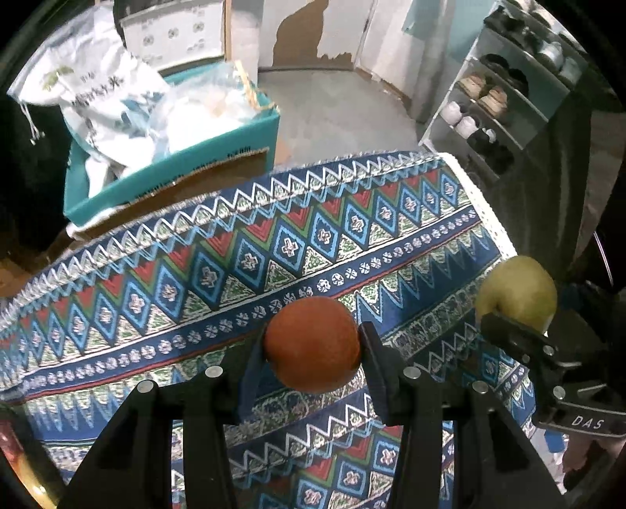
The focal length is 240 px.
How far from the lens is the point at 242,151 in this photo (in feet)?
1.05

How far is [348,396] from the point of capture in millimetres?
173

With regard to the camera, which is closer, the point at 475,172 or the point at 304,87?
the point at 475,172

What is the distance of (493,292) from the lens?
11.2 centimetres

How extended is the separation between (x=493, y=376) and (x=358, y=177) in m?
0.27

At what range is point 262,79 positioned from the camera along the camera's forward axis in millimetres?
1006

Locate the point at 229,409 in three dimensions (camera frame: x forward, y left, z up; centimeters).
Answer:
(6.2, 2.6, -4.5)

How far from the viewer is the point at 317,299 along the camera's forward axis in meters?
0.11

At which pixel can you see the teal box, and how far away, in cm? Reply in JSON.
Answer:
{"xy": [171, 168], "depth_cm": 26.2}

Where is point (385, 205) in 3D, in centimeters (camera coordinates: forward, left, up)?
(24.0, -7.9, 6.2)

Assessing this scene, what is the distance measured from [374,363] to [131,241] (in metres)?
0.20

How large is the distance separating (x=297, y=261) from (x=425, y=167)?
19.9cm

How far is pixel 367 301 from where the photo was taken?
20.7 centimetres

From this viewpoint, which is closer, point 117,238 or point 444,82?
point 117,238

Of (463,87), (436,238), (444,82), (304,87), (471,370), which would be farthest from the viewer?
(304,87)

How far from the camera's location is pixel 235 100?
27.3 cm

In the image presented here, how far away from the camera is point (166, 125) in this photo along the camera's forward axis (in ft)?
0.86

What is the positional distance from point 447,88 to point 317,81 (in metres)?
0.72
